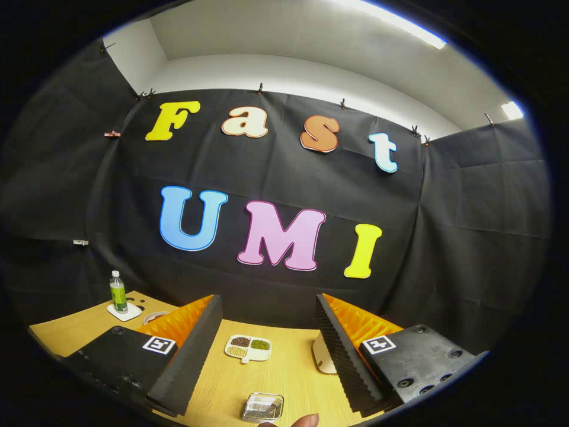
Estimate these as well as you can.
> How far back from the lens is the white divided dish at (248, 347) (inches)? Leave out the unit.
20.2
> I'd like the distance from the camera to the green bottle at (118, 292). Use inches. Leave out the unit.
19.0
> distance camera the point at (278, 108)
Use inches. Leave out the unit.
34.1
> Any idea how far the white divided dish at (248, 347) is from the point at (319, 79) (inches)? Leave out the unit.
62.2
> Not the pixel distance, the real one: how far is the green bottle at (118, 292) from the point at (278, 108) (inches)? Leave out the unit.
47.7
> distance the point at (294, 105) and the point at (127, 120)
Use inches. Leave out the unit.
41.2
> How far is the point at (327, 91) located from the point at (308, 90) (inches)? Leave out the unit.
4.5
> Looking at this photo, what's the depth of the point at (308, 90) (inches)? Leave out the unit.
35.5
